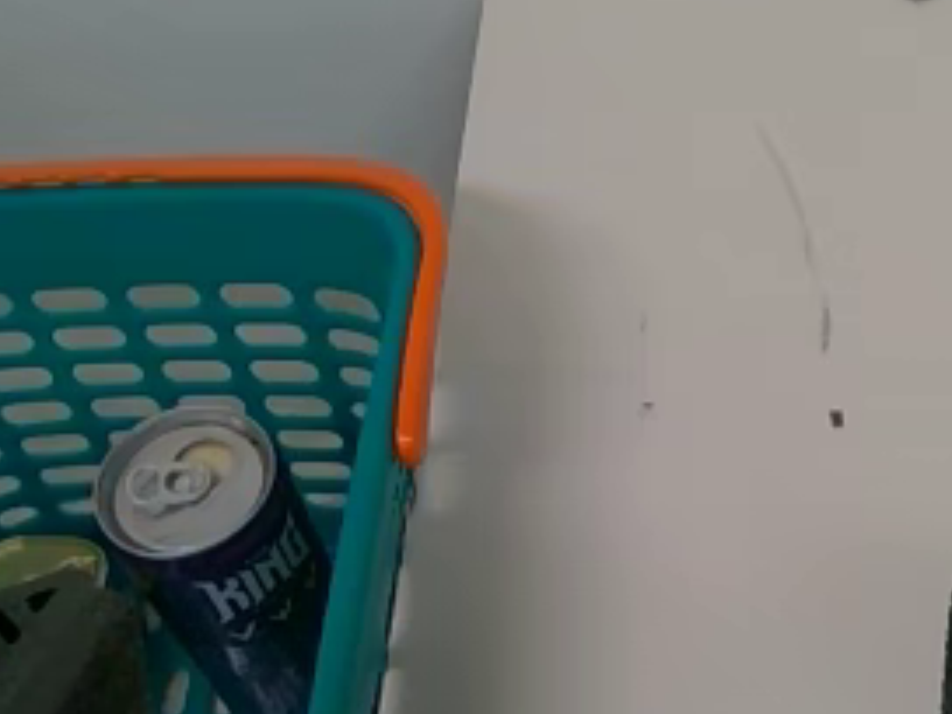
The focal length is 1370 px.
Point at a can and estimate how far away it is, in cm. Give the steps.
Pixel: (250, 568)
Edges: (169, 622), (309, 518)
Span in pixels = √((309 - 169)² + (622 - 518)²) = 174 px
Actual span ≈ 5.2 cm
Distance = focal length × actual span / span in pixels = 1370 × 5.2 / 174 = 40.9 cm
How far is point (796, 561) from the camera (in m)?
0.392
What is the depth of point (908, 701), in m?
0.366
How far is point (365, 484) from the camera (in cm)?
33.8
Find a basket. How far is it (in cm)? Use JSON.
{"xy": [344, 684], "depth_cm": 30.8}
